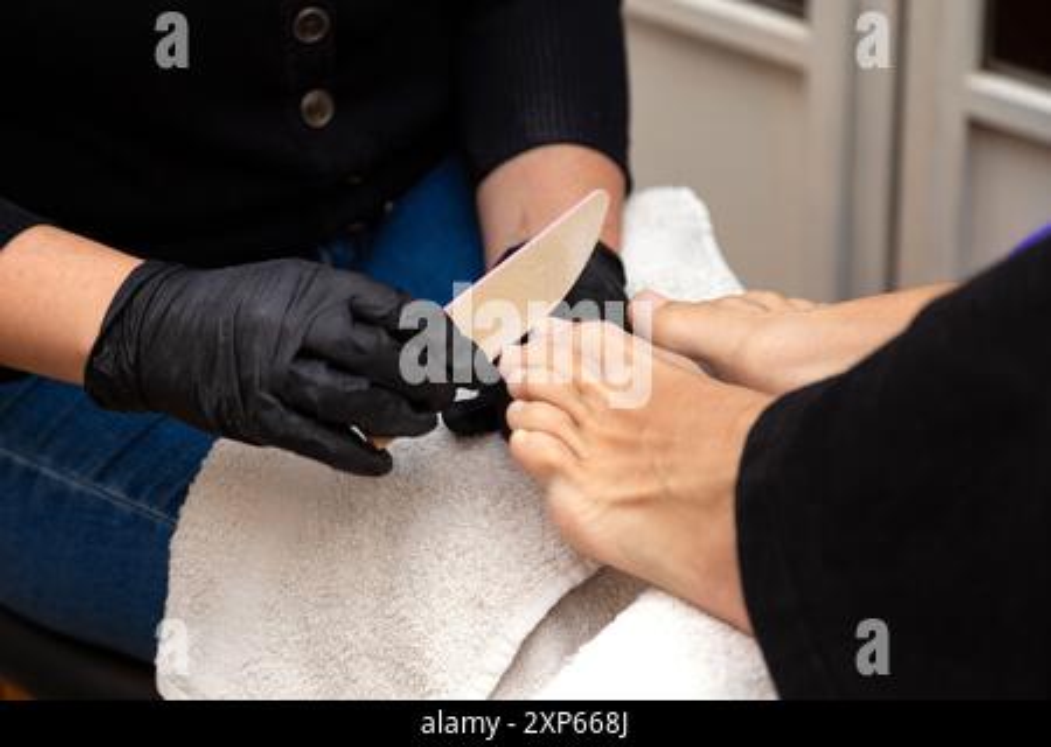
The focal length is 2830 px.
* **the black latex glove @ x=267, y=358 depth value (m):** 1.5
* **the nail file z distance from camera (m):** 1.5
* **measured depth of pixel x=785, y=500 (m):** 1.3
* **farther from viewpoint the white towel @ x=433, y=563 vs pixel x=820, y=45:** pixel x=820, y=45
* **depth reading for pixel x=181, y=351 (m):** 1.5
